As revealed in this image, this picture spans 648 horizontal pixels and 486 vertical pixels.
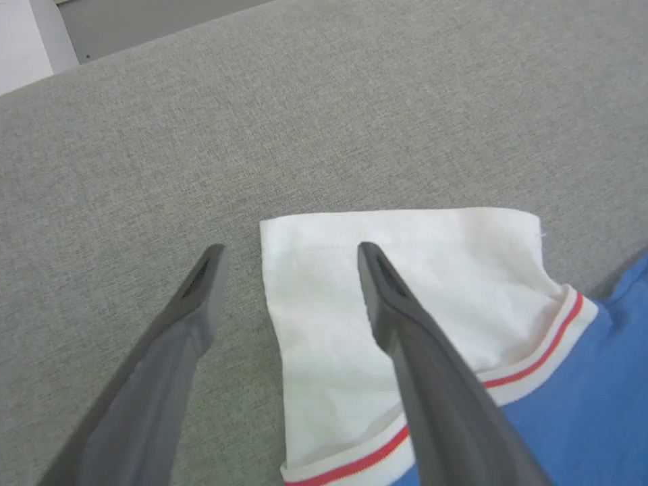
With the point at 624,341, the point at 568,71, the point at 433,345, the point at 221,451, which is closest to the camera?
the point at 433,345

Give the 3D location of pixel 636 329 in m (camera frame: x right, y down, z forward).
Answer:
(0.154, 0.043, 0.178)

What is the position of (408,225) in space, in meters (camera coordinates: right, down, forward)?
(0.039, -0.009, 0.163)

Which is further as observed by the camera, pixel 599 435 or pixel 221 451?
pixel 599 435

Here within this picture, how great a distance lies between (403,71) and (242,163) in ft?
0.352

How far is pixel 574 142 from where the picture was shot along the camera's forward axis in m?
0.198

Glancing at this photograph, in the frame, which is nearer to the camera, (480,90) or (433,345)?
(433,345)

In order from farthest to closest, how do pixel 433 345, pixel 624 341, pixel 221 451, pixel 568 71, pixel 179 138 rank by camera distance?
pixel 568 71 → pixel 624 341 → pixel 179 138 → pixel 221 451 → pixel 433 345

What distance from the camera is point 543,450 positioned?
0.515 feet

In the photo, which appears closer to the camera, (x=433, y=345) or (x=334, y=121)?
(x=433, y=345)

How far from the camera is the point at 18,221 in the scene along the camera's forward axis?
0.433 ft

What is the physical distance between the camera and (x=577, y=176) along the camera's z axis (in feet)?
0.631

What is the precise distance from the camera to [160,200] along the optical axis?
0.146 m

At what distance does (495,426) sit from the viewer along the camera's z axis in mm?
58

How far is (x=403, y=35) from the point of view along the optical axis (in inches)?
7.76

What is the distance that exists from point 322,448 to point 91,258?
0.424 feet

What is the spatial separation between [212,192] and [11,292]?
0.323 ft

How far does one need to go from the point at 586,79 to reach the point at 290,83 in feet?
0.601

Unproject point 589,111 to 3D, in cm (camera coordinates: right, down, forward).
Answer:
(15.6, -7.8, 20.6)

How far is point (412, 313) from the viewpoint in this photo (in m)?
0.081

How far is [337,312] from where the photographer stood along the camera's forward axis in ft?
0.489

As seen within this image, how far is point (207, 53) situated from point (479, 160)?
158mm

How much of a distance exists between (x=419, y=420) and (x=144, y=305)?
11.8cm
